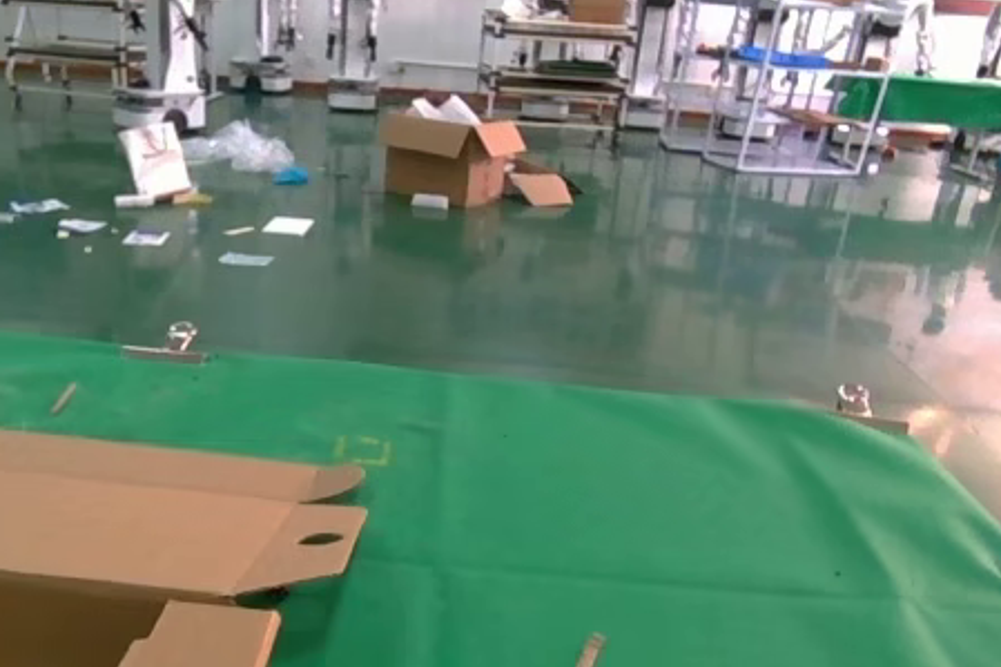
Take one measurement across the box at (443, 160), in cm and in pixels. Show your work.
Physical size ≈ 56.6 cm
Opposite edges: (386, 156), (503, 166)
Size in pixels = sqrt((503 - 386)^2 + (166 - 156)^2) = 117 px
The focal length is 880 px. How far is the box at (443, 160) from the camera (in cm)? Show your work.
Distance = focal length * physical size / size in pixels = 880 * 56.6 / 117 = 425.7 cm
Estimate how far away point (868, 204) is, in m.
4.525
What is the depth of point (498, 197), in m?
4.275
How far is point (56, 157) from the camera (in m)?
4.428
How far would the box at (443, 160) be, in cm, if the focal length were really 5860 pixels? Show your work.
Distance = focal length * physical size / size in pixels = 5860 * 56.6 / 117 = 2834.8 cm
